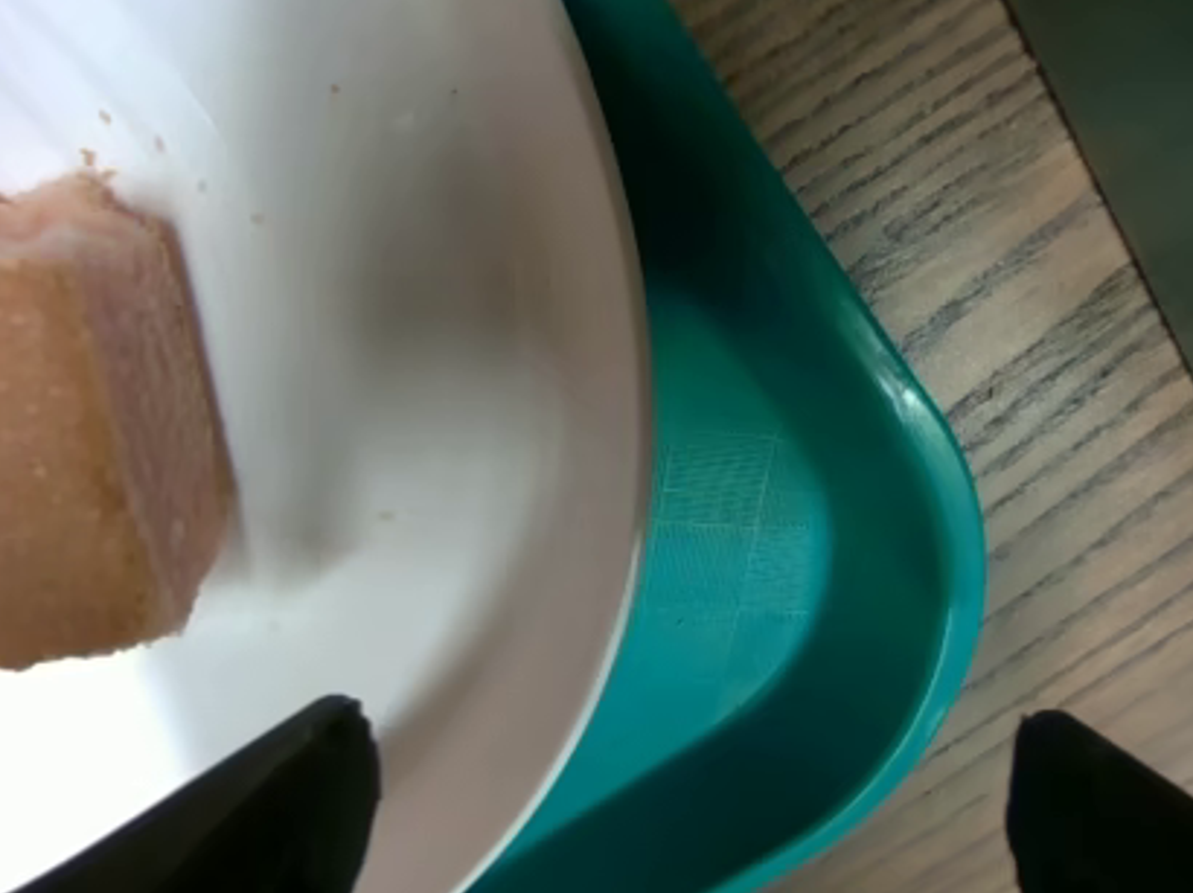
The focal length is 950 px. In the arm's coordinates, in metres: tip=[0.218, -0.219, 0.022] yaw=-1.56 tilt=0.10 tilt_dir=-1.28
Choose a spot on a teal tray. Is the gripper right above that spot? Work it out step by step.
Teal tray: pixel (792, 658)
Where the gripper would land: (666, 577)
Error right in the picture ≈ 0.018 m
Error up in the picture ≈ -0.014 m
Picture right, in the arm's axes = (cos(yaw), sin(yaw)) = (cos(-1.56), sin(-1.56)) = (0.011, -1.000)
Picture up, in the arm's axes = (-sin(yaw), cos(yaw)) = (1.000, 0.011)
Move = error right × picture right + error up × picture up = 0.018 × (0.011, -1.000) + (-0.014) × (1.000, 0.011) = (-0.014, -0.018) m
Goal = tip + move = (0.218, -0.219) + (-0.014, -0.018) = (0.204, -0.237) m
Length of the move = √((-0.014)² + (-0.018)²) = 0.023 m
Lined up (within 0.02 m)? 0.023 ≥ 0.02, so no
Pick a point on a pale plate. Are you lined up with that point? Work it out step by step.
Pale plate: pixel (295, 50)
Where the gripper would land: (666, 577)
Error right in the picture ≈ -0.034 m
Error up in the picture ≈ 0.063 m
Picture right, in the arm's axes = (cos(yaw), sin(yaw)) = (cos(-1.56), sin(-1.56)) = (0.011, -1.000)
Picture up, in the arm's axes = (-sin(yaw), cos(yaw)) = (1.000, 0.011)
Move = error right × picture right + error up × picture up = -0.034 × (0.011, -1.000) + 0.063 × (1.000, 0.011) = (0.063, 0.035) m
Goal = tip + move = (0.218, -0.219) + (0.063, 0.035) = (0.281, -0.184) m
Length of the move = √(0.063² + 0.035²) = 0.072 m
Lined up (within 0.02 m)? 0.072 ≥ 0.02, so no
